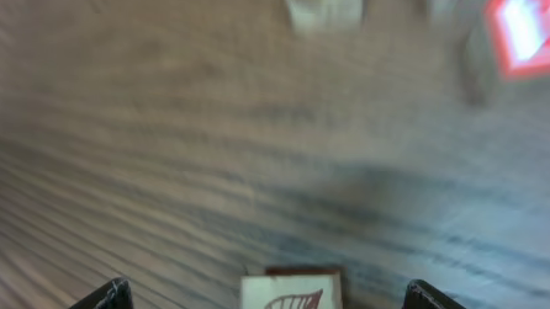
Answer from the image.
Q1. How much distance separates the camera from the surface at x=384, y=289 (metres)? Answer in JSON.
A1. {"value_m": 0.146}

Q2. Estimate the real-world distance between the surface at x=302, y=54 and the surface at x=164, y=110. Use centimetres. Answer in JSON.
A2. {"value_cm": 6.8}

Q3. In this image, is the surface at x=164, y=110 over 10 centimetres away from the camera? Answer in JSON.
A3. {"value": true}

